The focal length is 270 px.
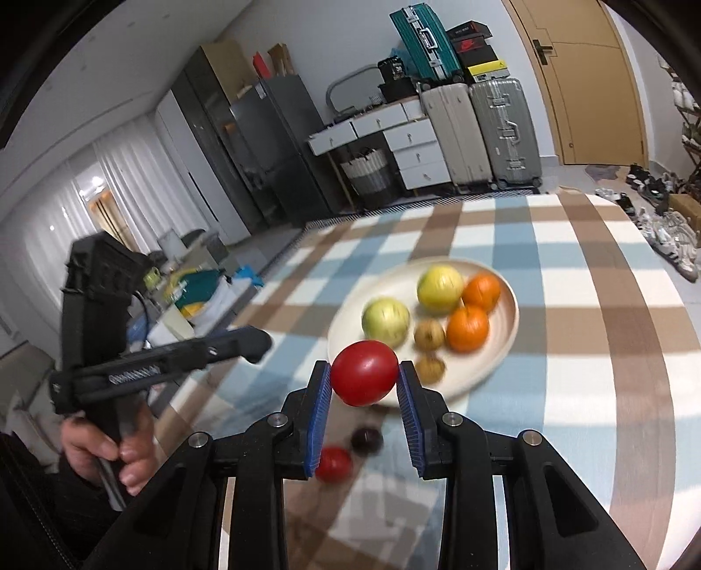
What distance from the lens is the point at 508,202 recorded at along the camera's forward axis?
435 mm

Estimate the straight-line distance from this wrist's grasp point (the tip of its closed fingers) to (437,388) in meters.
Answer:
0.117

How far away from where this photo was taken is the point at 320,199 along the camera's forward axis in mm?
2224

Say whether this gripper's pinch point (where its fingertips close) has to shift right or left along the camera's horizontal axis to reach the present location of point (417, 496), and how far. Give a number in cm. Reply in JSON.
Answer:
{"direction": "right", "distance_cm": 3.8}

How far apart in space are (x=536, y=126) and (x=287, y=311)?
7.328 feet

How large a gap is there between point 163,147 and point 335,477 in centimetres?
423.3

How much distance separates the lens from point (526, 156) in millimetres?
1305

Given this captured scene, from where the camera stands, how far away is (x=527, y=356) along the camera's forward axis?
0.207 meters

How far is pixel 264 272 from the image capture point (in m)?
2.036

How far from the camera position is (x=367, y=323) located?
263 mm

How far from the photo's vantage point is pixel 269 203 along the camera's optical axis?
2.689 meters

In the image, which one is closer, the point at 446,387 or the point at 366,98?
the point at 446,387

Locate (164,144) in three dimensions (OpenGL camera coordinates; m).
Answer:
(-2.719, 2.176, -2.440)

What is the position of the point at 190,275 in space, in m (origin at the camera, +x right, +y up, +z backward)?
(-0.655, 0.109, -0.864)

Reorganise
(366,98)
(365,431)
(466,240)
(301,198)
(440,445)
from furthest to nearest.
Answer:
(301,198) → (366,98) → (466,240) → (365,431) → (440,445)

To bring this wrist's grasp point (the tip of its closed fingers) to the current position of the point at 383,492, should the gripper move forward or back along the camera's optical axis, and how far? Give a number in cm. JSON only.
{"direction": "forward", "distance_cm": 4.0}

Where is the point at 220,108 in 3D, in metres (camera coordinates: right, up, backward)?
(-1.497, 2.035, -1.960)

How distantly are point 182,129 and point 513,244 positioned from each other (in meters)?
3.720

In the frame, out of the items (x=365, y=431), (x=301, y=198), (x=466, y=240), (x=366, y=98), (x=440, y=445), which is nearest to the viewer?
(x=440, y=445)

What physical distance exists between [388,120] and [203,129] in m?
2.222

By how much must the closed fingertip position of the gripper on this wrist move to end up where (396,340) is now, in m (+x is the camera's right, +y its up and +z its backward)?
(0.032, 0.000, -0.132)

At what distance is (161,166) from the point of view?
8.291ft

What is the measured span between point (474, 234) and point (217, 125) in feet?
9.987

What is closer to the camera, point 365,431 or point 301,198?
point 365,431

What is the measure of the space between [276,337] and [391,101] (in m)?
1.878

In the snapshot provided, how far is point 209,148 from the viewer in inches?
92.92
